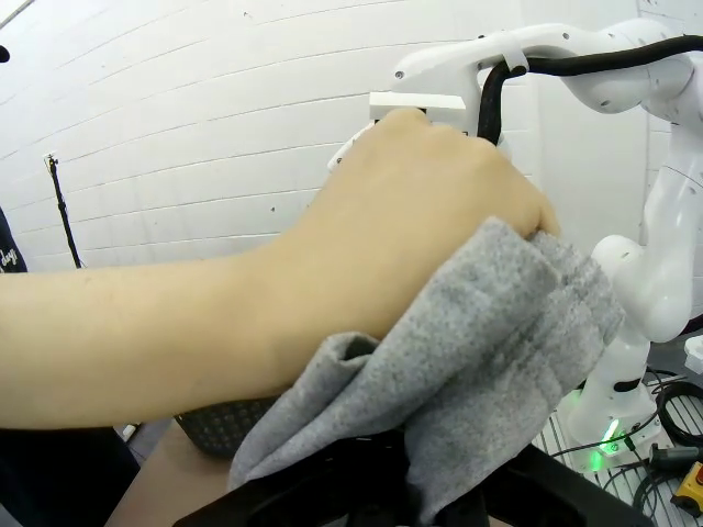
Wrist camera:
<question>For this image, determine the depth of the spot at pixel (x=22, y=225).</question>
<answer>2.06m</answer>
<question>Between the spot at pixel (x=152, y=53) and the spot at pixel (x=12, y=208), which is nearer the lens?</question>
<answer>the spot at pixel (x=152, y=53)</answer>
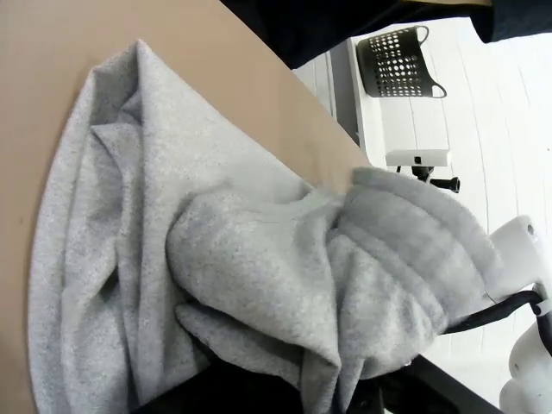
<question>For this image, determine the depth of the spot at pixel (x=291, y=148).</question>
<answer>0.30m</answer>
